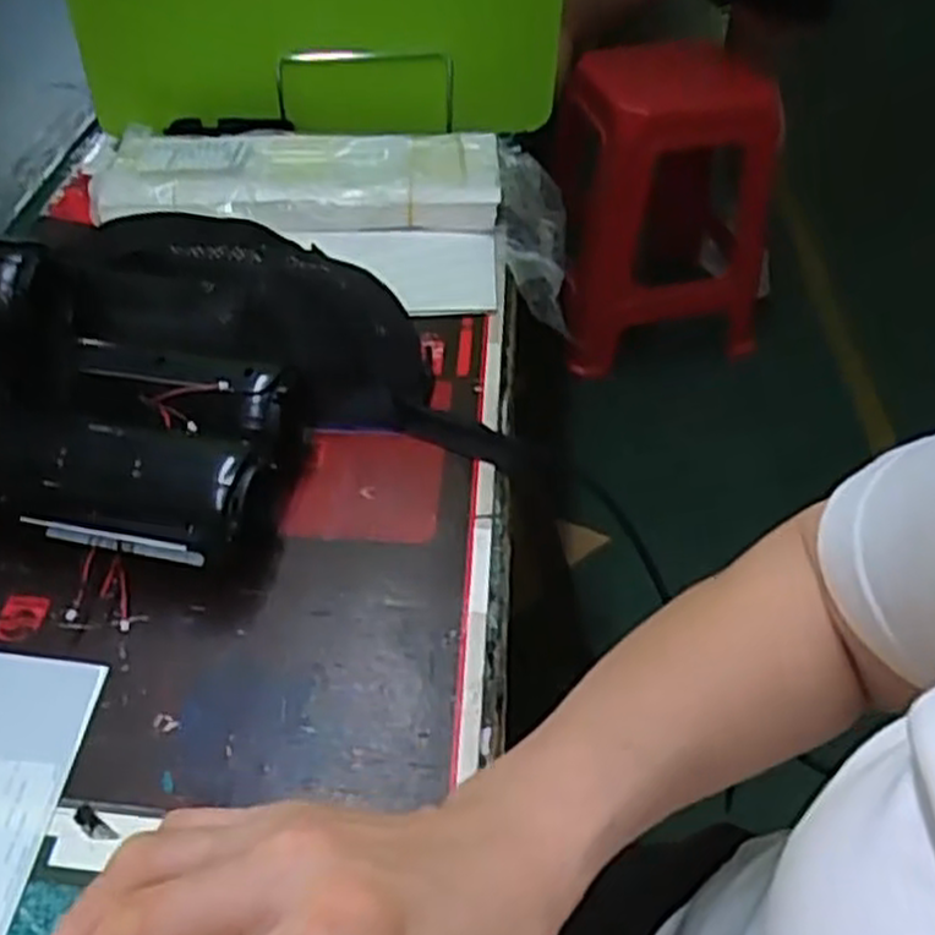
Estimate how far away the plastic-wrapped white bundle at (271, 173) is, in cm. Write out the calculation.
Edge pixels: (92, 178), (500, 185)
True size ≈ 32.3 cm
Size in the image = √((500 - 92)² + (185 - 178)²) = 408 px
Focal length ≈ 930 px
Depth = focal length · true size / size in the image = 930 · 32.3 / 408 = 73.6 cm
